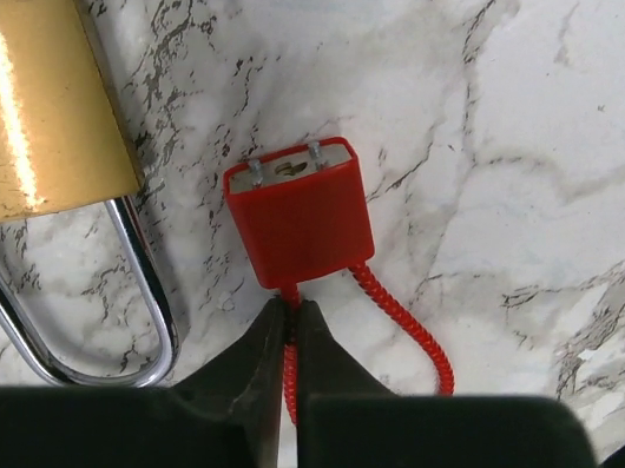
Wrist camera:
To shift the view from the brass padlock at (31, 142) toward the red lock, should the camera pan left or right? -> right
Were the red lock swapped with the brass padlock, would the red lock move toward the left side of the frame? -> yes
